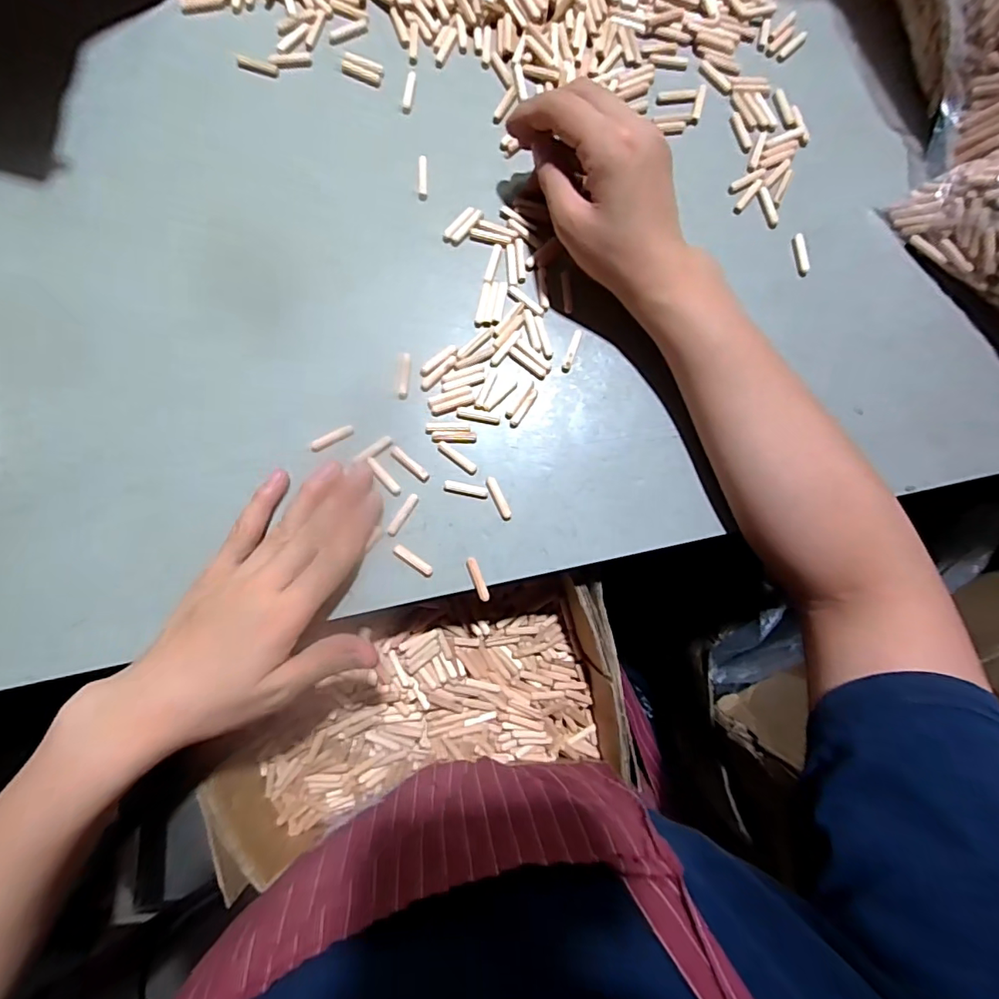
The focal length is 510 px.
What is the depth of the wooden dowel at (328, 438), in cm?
33.7
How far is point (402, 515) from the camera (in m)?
0.329
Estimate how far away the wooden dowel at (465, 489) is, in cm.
33.6
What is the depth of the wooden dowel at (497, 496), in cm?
33.5
